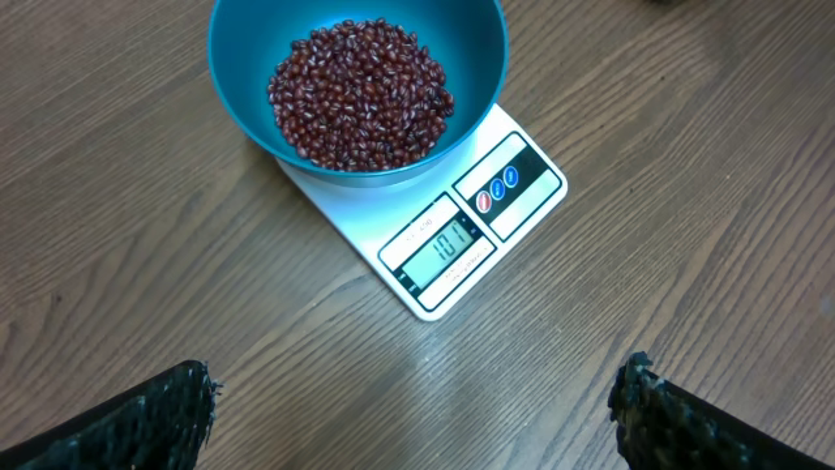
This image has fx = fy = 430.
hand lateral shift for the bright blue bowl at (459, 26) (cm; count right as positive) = +2.7
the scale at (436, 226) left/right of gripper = right
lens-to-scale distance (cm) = 29.7
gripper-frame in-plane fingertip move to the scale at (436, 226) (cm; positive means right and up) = [+1.2, -5.2]
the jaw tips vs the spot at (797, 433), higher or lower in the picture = higher
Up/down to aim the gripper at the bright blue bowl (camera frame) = up
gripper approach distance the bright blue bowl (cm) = 24.5
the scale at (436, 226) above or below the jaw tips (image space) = above
